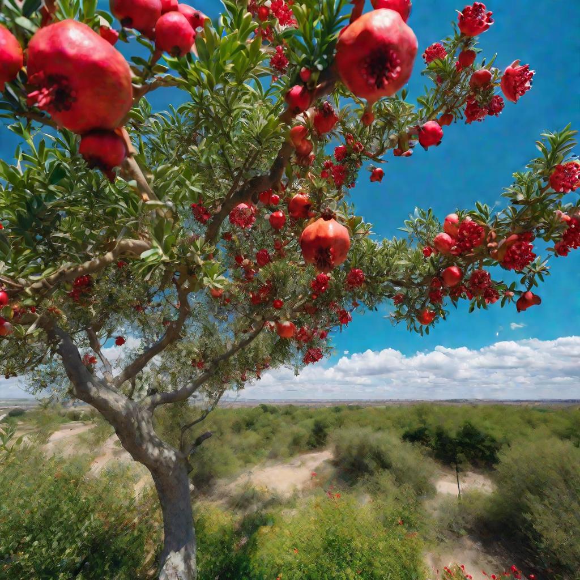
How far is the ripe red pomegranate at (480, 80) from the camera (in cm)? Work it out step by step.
Opposite edges: (470, 79), (491, 79)
Physical size ≈ 15.5 cm
Apparent size = 491 - 470 = 21 px
Focal length ≈ 310 px
Depth = focal length × physical size / apparent size = 310 × 15.5 / 21 = 228.8 cm
